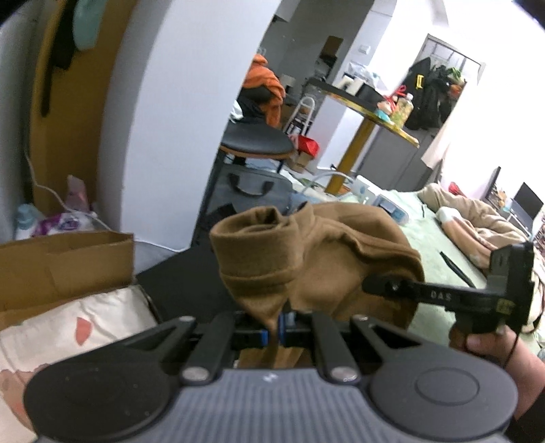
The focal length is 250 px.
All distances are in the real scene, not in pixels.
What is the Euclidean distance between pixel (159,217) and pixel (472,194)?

The real-world distance between pixel (159,217) and pixel (472,194) is approximately 226.9 cm.

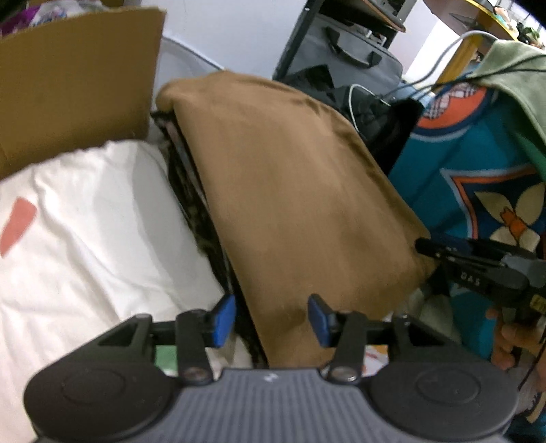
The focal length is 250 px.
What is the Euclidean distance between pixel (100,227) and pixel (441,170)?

The real-world distance between pixel (100,227) and pixel (441,170) is approximately 41.1 cm.

